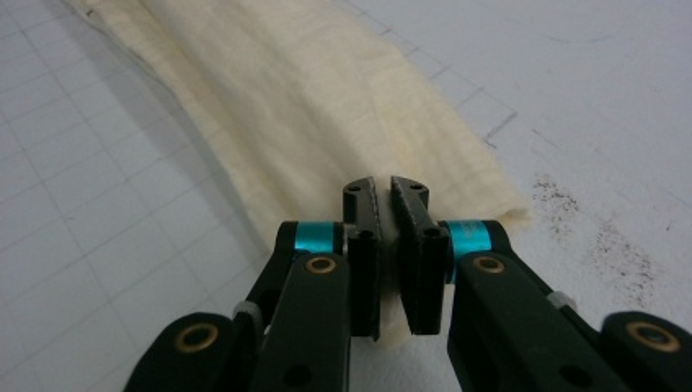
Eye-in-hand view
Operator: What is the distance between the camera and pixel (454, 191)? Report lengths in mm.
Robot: about 113 millimeters
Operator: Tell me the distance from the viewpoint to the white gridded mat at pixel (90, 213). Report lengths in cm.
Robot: about 12.5 centimeters
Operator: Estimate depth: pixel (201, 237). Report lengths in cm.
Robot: about 12.1 centimeters
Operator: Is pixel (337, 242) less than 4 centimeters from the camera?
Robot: no
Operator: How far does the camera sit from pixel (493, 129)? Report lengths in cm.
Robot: about 15.1 centimeters
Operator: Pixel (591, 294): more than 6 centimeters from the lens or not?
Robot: yes
